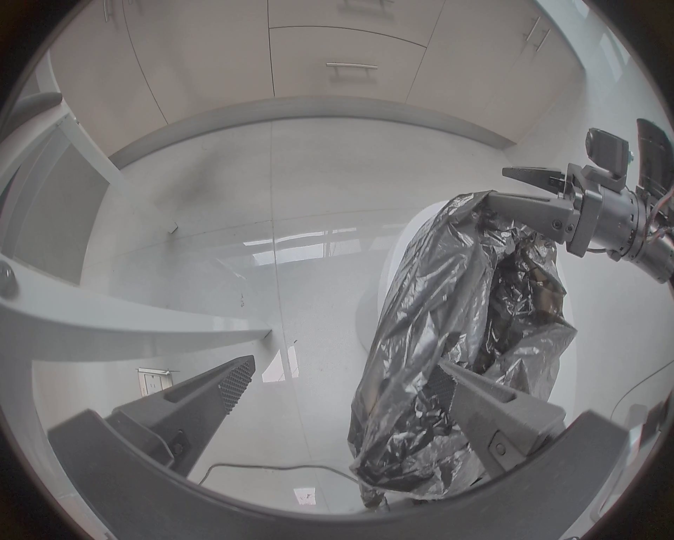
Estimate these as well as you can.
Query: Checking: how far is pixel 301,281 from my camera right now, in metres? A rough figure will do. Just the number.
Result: 0.38
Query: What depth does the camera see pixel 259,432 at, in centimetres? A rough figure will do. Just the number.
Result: 28
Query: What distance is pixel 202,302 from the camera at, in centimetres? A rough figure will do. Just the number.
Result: 34
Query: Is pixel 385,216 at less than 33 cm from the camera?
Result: no
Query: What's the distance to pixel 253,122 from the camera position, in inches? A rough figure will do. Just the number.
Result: 21
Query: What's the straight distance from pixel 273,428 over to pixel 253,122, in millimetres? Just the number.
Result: 929
